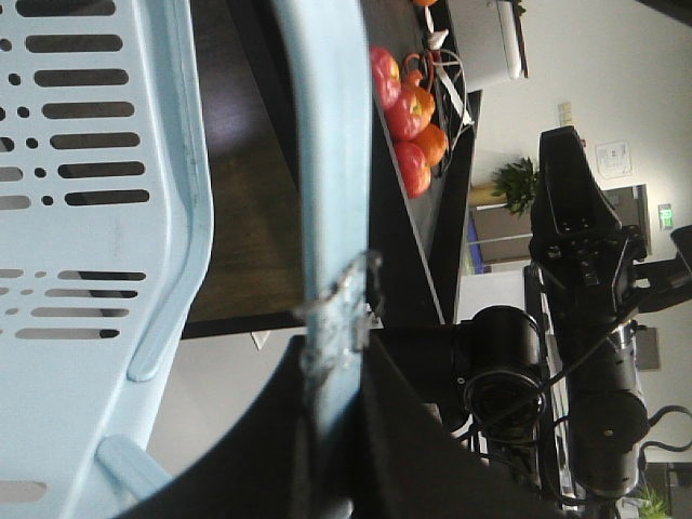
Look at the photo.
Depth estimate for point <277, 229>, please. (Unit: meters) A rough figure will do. 0.95 meters
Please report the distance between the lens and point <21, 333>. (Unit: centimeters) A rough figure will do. 27 centimeters
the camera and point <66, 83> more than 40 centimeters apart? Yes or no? no
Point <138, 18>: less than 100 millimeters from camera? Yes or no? no
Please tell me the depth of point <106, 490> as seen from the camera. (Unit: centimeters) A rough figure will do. 18 centimeters
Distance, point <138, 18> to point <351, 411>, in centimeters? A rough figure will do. 23 centimeters
